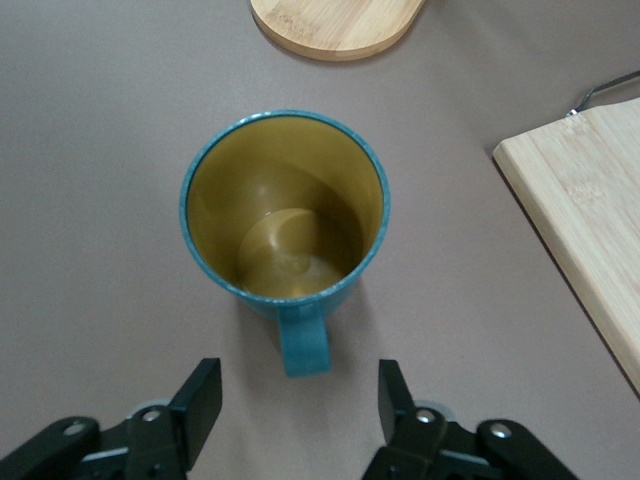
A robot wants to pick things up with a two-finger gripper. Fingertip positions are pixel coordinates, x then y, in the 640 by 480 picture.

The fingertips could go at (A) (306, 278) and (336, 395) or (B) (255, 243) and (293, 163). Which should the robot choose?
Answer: A

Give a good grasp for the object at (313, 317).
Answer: [[177, 230], [353, 328]]

